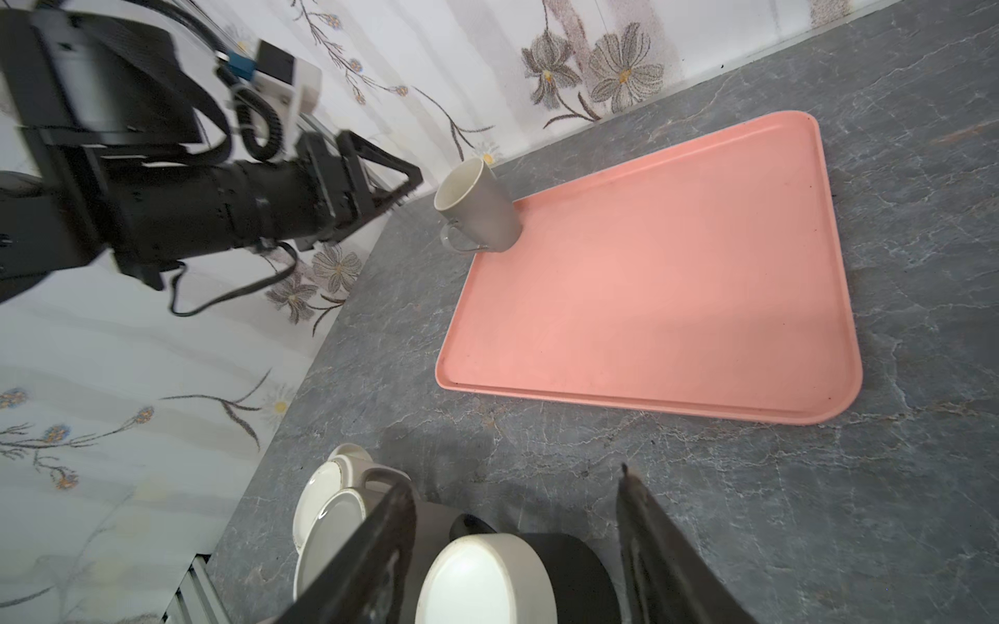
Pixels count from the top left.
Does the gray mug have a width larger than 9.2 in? No.
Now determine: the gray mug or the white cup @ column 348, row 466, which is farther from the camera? The gray mug.
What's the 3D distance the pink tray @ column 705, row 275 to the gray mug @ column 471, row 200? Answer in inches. Approx. 10.0 in.
